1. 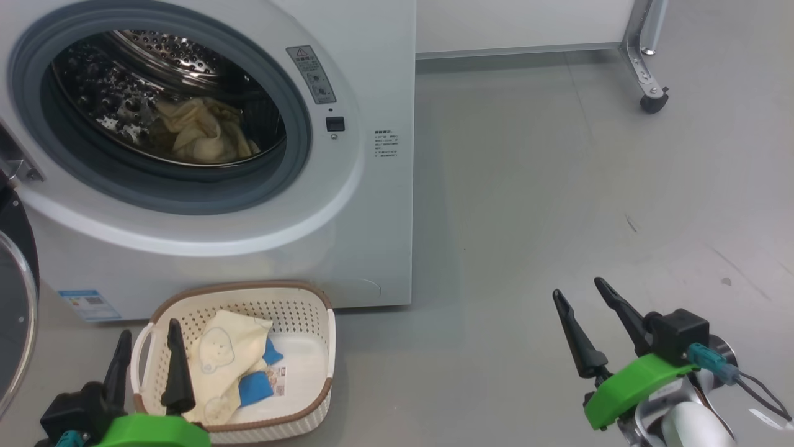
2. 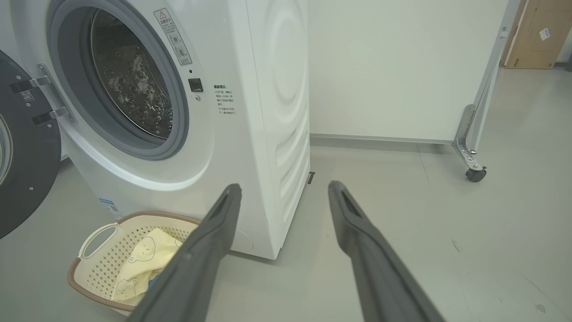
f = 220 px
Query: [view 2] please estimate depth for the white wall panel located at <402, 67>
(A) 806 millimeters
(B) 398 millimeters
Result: A
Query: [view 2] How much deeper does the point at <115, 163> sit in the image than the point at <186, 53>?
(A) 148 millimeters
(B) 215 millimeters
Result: B
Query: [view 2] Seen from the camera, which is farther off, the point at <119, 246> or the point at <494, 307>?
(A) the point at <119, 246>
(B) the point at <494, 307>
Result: A
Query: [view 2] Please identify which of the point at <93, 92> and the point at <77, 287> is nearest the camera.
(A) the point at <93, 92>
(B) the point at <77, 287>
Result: B
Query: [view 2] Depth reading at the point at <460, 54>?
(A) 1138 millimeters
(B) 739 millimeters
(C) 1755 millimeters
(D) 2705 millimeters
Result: B
